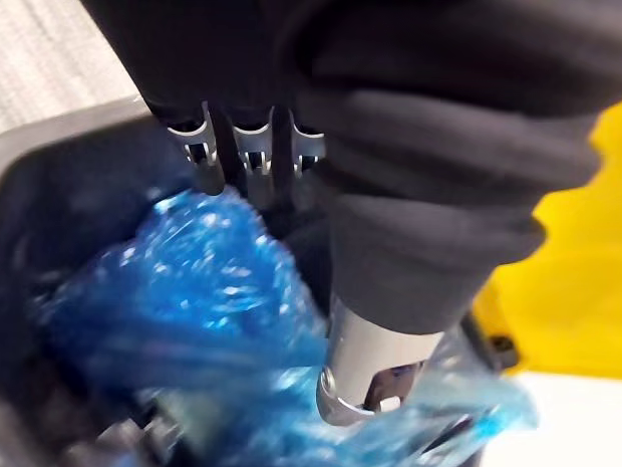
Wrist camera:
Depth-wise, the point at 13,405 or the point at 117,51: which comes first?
The point at 117,51.
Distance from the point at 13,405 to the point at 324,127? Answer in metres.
Approximately 0.163 meters.
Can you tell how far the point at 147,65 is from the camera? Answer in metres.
Approximately 0.072 meters.
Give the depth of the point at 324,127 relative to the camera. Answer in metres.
Approximately 0.063 meters.
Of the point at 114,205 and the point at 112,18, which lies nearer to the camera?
The point at 112,18.
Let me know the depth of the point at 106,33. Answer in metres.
Approximately 0.070 meters.
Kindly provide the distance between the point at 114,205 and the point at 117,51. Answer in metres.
Approximately 0.121 meters.
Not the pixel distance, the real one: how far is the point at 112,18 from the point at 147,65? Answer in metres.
Approximately 0.010 meters.
